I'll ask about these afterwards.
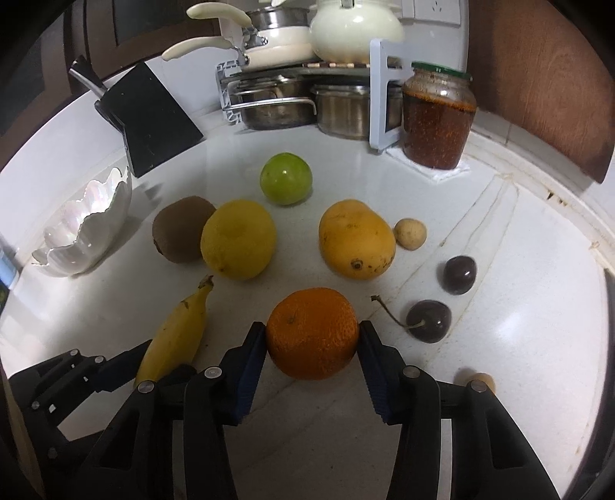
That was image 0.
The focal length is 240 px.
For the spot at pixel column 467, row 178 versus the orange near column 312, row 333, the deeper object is the spot at pixel column 467, row 178.
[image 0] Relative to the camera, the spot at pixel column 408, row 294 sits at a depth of 0.16 m.
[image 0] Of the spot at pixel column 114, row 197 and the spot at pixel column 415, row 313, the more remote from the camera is the spot at pixel column 114, row 197.
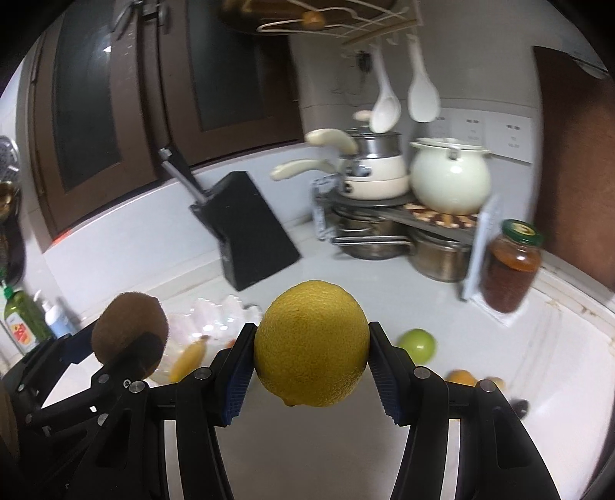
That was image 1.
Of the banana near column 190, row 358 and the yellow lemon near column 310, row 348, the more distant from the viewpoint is the banana.
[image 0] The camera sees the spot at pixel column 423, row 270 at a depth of 0.17 m.
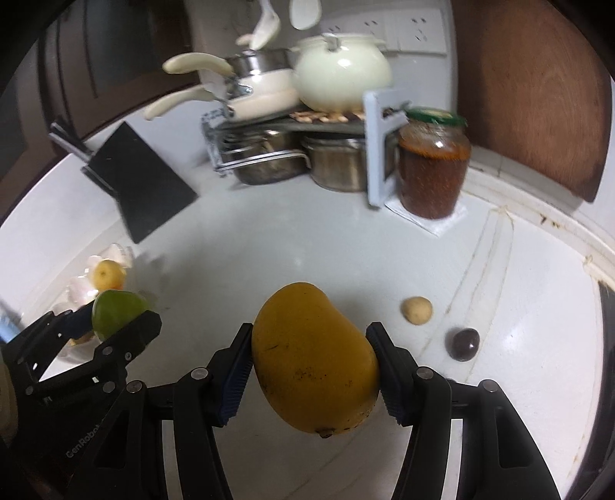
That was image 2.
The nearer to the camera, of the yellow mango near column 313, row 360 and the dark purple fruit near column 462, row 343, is the yellow mango.
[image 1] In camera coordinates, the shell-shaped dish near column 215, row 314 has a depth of 0.37 m.
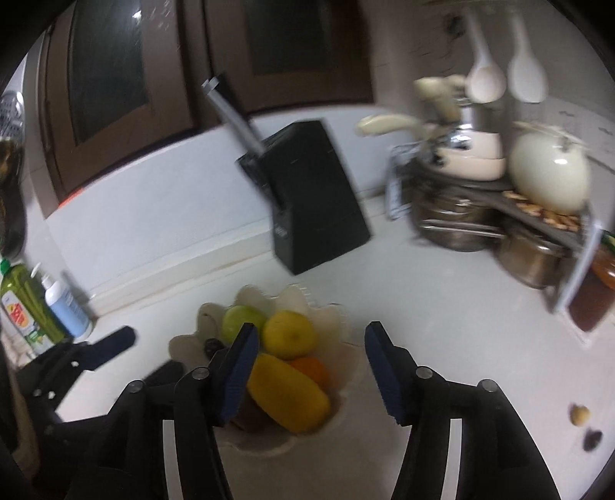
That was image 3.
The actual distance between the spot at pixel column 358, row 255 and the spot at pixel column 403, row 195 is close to 0.18 m.
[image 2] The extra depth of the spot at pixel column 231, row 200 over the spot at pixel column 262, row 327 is 0.33 m.
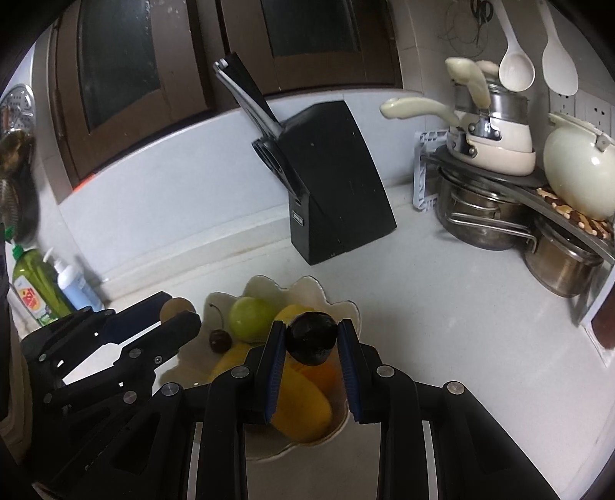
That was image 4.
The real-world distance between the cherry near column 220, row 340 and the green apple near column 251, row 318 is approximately 0.05 m.
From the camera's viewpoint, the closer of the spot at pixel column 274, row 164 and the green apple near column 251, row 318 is the green apple near column 251, row 318.
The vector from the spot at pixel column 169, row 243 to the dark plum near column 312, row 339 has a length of 0.39 m.
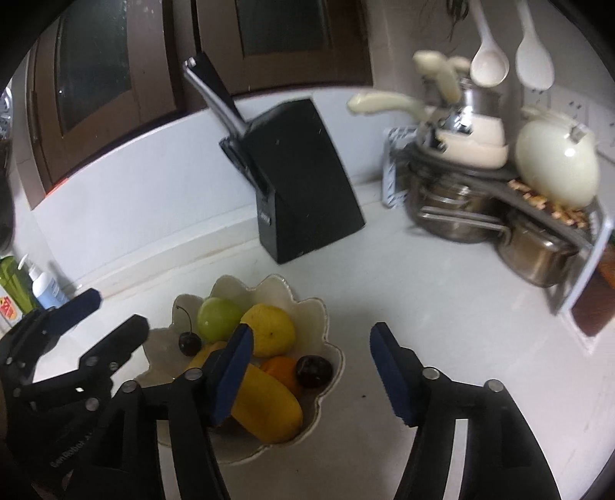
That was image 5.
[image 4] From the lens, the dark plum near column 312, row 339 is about 0.11 m away.
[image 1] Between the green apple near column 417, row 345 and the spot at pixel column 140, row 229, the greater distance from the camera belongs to the spot at pixel column 140, row 229.
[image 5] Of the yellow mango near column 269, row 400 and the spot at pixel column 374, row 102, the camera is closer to the yellow mango near column 269, row 400.
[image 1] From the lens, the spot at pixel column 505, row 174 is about 0.33 m away.
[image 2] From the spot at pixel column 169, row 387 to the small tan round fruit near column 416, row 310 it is 0.19 m.
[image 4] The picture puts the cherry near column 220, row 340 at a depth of 0.23 m.
